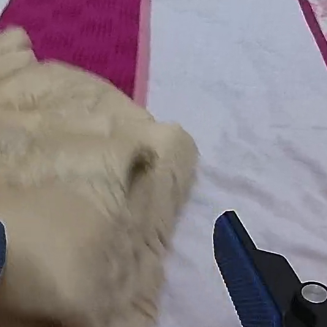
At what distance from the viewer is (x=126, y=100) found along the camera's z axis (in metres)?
0.277

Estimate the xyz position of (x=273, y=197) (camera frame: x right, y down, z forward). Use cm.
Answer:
(8.2, 2.6, 26.8)

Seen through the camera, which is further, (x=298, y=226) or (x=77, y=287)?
(x=298, y=226)

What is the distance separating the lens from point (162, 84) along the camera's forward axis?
337mm

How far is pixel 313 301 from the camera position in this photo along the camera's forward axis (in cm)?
7.5

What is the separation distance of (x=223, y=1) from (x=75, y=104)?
0.269 metres

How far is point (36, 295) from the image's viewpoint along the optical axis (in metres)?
0.144

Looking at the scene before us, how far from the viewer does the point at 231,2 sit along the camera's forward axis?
430 mm

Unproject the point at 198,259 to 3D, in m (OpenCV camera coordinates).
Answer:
(0.024, 0.063, 0.238)

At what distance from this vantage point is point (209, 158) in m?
0.287

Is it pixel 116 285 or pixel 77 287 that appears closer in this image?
pixel 77 287

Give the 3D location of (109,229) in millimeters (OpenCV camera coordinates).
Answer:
(-25, 32, 178)

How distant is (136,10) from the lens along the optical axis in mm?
412

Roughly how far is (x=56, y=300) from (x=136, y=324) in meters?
0.065

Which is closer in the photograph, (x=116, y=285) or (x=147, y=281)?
(x=116, y=285)

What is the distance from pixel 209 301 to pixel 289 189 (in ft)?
0.346

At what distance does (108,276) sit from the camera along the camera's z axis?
0.175 m

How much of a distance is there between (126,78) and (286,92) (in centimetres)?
15.3

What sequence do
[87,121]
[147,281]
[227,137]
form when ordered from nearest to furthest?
[147,281] → [87,121] → [227,137]

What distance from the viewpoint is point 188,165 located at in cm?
25.6

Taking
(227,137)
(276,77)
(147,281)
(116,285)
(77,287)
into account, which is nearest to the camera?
(77,287)

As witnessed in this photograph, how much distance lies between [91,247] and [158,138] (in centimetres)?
9.6

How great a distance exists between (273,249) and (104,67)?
230 millimetres
